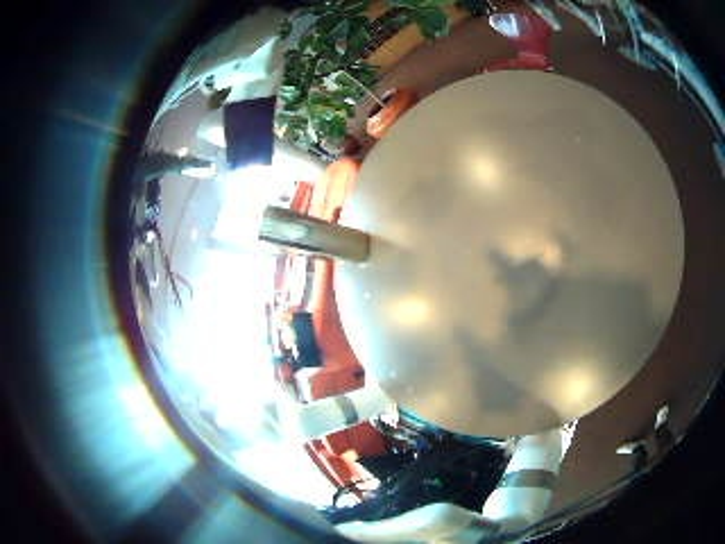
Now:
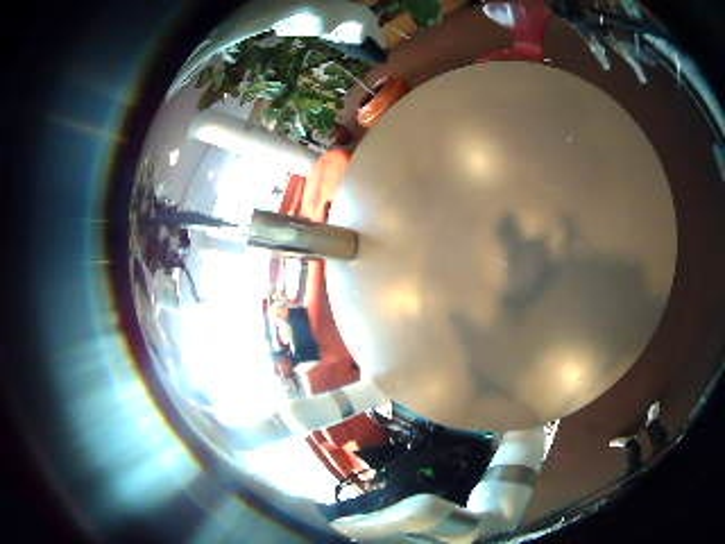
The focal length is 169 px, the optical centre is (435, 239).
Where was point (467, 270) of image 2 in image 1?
[475, 276]
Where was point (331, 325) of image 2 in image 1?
[337, 329]
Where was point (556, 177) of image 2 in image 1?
[560, 185]
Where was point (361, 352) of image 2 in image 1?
[369, 356]
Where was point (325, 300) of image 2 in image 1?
[331, 304]
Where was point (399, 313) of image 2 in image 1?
[409, 318]
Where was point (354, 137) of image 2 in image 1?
[363, 146]
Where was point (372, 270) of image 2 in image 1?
[382, 273]
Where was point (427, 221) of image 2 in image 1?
[435, 228]
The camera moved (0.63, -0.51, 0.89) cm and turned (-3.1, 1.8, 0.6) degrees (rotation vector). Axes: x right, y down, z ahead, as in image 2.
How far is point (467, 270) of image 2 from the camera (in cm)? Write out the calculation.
Same point in image 1: (475, 276)
Lens distortion: small
Corrected for the turn = (475, 276) rotated by (3.1, -1.8, -0.6) degrees = (469, 266)
Shift in y = 266 − 270 = -4 px, too small to triangulate
Depth by eye ≈ 26.6 cm
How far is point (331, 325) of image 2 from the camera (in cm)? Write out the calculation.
Same point in image 1: (337, 329)
Lens distortion: too large to triangulate
Depth by eye ≈ 92.7 cm
